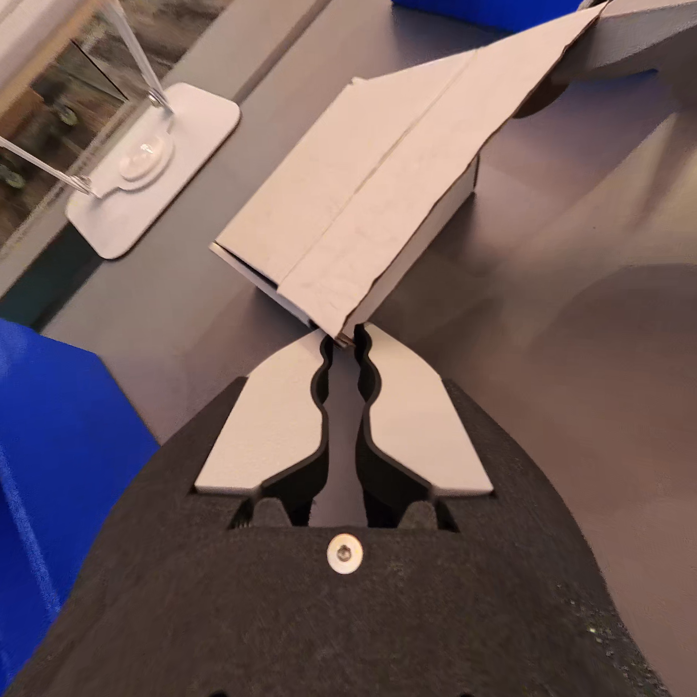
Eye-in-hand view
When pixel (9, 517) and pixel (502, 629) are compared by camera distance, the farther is pixel (9, 517).
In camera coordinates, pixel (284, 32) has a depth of 35 cm.
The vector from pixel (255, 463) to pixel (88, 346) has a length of 33 cm.
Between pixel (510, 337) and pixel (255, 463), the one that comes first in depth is pixel (255, 463).
